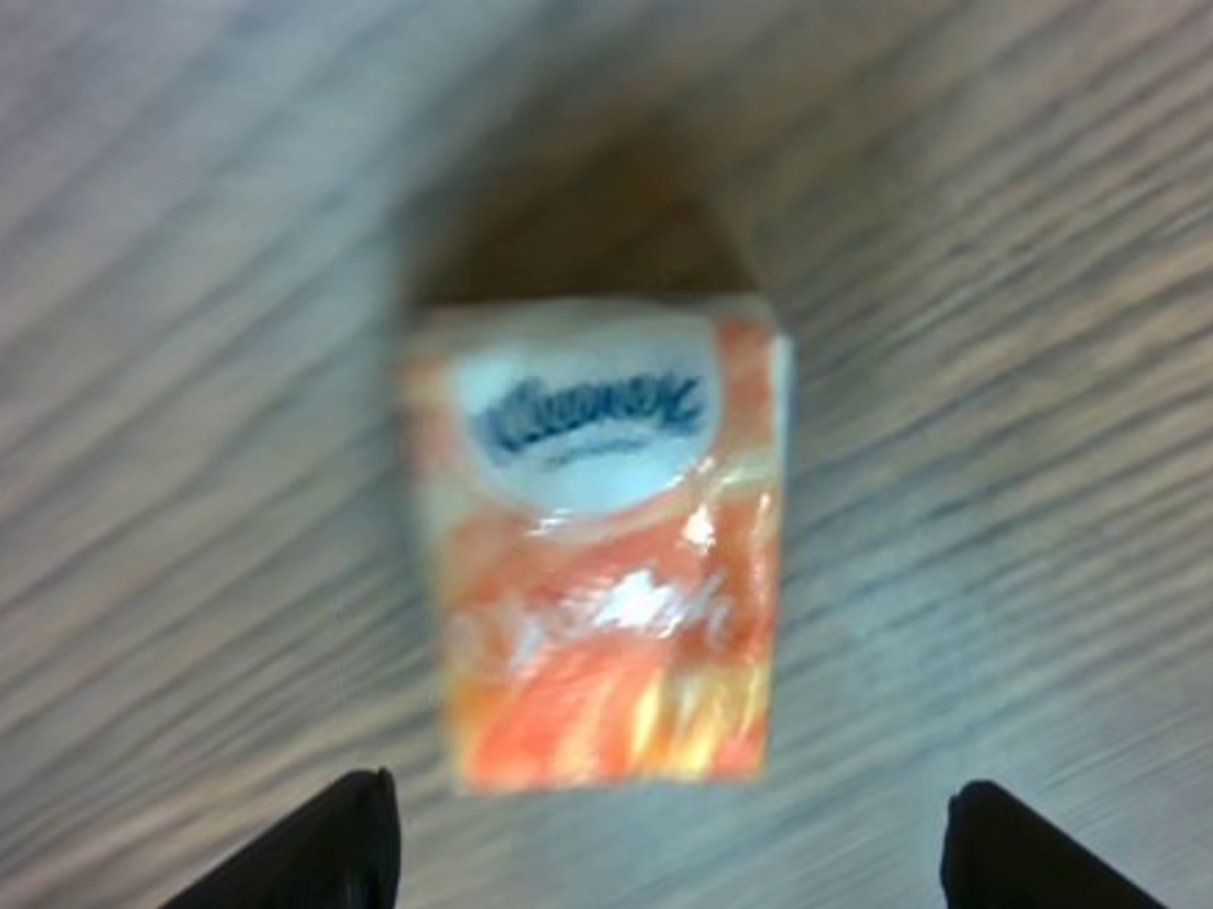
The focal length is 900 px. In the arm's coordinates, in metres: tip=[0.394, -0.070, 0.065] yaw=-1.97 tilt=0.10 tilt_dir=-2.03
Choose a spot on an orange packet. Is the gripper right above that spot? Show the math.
Orange packet: pixel (592, 404)
Spot straight below the gripper: (656, 642)
Gap right in the picture ≈ -0.008 m
Gap up in the picture ≈ 0.034 m
Picture right, in the arm's axes = (cos(yaw), sin(yaw)) = (cos(-1.97), sin(-1.97)) = (-0.389, -0.921)
Picture up, in the arm's axes = (-sin(yaw), cos(yaw)) = (0.921, -0.389)
Move = gap right * picture right + gap up * picture up = -0.008 * (-0.389, -0.921) + 0.034 * (0.921, -0.389) = (0.034, -0.006) m
New position = tip + move = (0.394, -0.070) + (0.034, -0.006) = (0.428, -0.076) m
Length of the move = sqrt(0.034^2 + (-0.006)^2) = 0.035 m
Lined up (within 0.02 m)? 0.035 >= 0.02, so no
